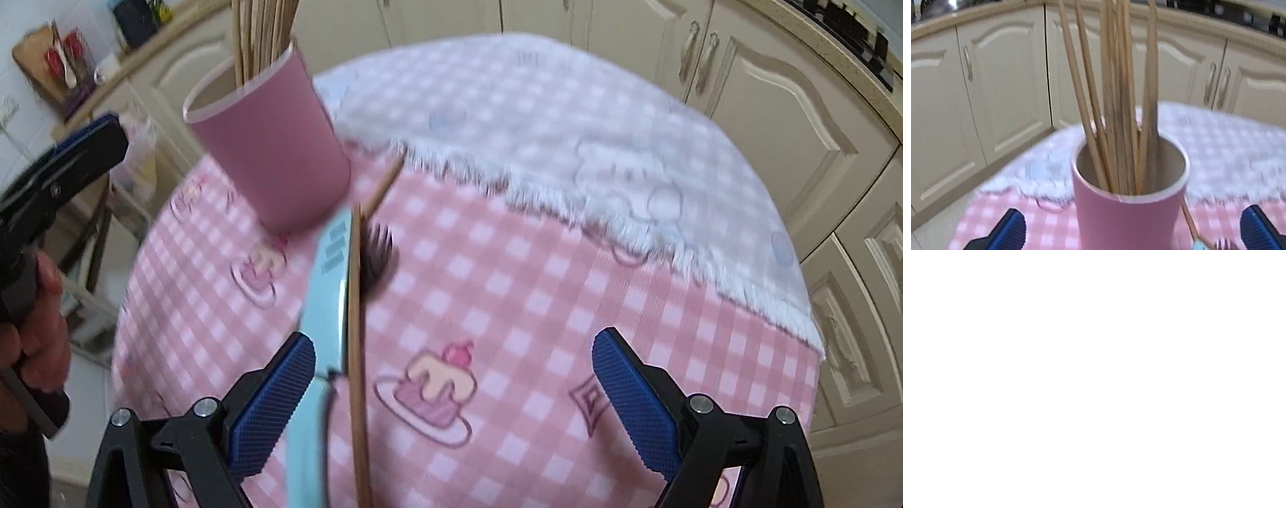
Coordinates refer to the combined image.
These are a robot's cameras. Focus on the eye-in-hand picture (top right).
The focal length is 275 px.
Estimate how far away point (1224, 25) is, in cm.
72.5
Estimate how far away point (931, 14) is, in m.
0.804
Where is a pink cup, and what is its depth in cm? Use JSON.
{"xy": [1129, 224], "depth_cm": 16.1}
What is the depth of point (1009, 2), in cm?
92.6
